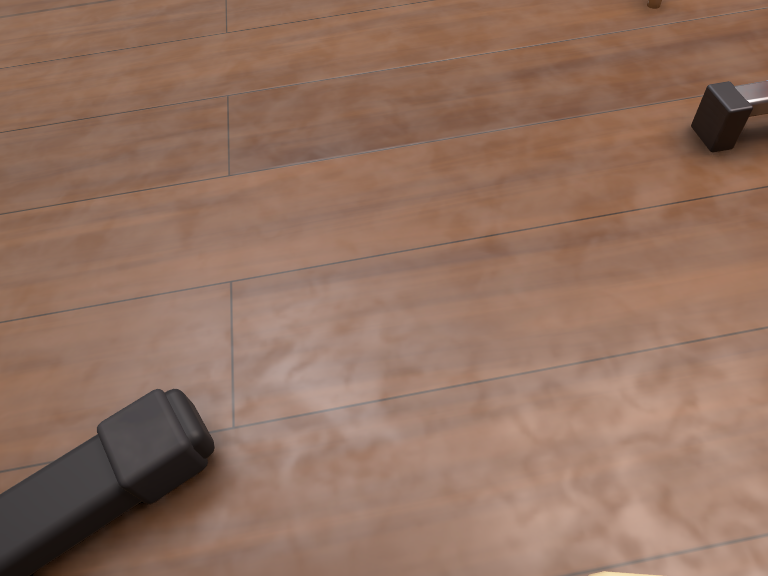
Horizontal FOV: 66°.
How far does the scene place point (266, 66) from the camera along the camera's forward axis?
727 millimetres

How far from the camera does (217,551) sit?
0.390m

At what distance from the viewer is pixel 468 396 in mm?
444

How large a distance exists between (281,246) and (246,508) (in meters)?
0.236

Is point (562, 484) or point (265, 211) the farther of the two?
point (265, 211)

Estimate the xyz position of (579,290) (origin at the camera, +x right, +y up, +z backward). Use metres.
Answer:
(0.162, -0.002, -0.495)

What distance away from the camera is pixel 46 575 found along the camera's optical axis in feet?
1.276

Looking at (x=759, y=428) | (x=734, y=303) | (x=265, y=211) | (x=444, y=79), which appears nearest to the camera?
(x=759, y=428)

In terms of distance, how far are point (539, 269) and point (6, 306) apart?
1.537 ft

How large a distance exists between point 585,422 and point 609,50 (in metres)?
0.476

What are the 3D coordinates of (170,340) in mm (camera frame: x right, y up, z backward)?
(-177, -43, -494)

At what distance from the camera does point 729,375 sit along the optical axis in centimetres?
43.9

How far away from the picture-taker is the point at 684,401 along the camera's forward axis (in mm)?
430

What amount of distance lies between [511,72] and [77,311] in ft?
1.701

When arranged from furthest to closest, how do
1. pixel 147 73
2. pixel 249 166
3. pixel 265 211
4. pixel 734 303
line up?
pixel 147 73
pixel 249 166
pixel 265 211
pixel 734 303

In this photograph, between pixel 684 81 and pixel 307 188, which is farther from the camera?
pixel 684 81

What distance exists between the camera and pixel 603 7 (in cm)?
75.3

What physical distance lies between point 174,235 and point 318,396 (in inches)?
9.01

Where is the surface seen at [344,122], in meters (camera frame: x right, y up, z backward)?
(-0.043, 0.180, -0.650)

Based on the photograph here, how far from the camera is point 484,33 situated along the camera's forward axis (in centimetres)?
73.6

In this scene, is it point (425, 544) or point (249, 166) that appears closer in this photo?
point (425, 544)

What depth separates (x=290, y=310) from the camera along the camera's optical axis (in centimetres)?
50.3

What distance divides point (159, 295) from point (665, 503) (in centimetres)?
42.5
